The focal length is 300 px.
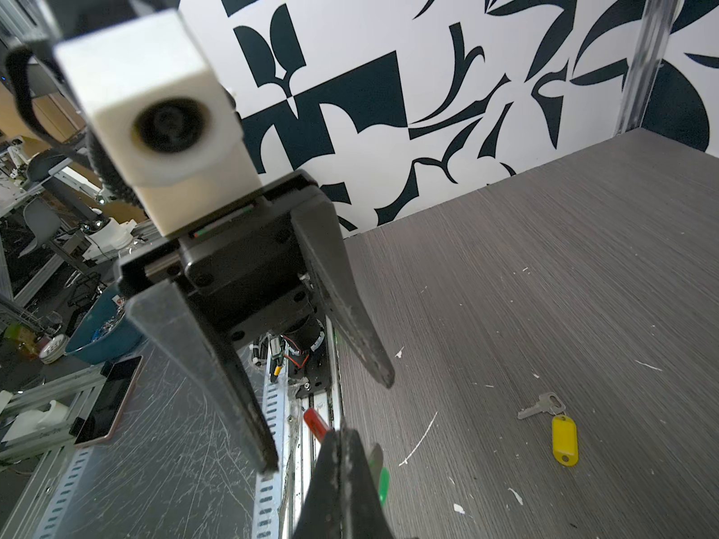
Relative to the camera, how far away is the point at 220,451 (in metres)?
0.437

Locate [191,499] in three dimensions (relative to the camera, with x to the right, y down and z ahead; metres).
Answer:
(-0.233, 0.299, 0.401)

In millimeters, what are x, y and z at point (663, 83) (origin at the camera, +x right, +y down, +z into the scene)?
(602, -347, 647)

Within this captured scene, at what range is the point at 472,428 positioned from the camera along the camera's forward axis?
1.234 feet

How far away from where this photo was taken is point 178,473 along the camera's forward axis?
1.413ft

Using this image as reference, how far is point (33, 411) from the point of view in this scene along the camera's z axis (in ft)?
1.983

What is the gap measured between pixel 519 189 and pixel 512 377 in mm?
407

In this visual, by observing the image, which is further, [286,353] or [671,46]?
[671,46]

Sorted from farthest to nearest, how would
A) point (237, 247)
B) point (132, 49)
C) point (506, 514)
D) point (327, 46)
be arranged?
point (327, 46) > point (506, 514) > point (237, 247) > point (132, 49)

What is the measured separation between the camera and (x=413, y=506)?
13.32 inches

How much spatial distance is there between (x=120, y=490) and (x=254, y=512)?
0.800 feet

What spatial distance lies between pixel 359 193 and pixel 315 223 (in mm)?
613

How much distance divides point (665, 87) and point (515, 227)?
0.416 metres

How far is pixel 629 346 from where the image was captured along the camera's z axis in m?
0.393

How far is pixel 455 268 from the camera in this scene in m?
0.558

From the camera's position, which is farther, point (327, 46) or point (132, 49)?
point (327, 46)

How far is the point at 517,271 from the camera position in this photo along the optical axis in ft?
1.695
